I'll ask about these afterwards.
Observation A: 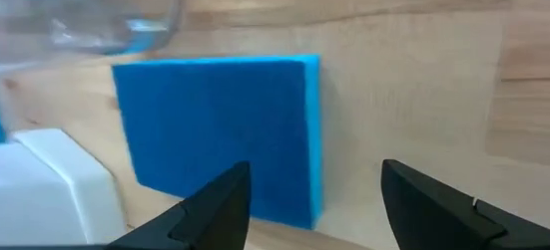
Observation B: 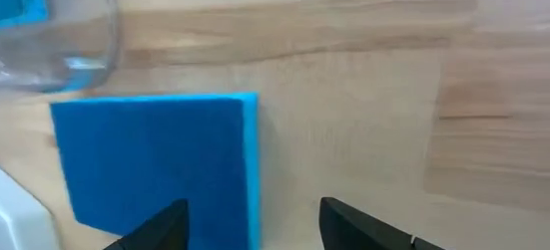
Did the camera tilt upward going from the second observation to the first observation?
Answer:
No.
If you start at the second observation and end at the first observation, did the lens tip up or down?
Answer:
Down.
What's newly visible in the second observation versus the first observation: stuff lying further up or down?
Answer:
Up.
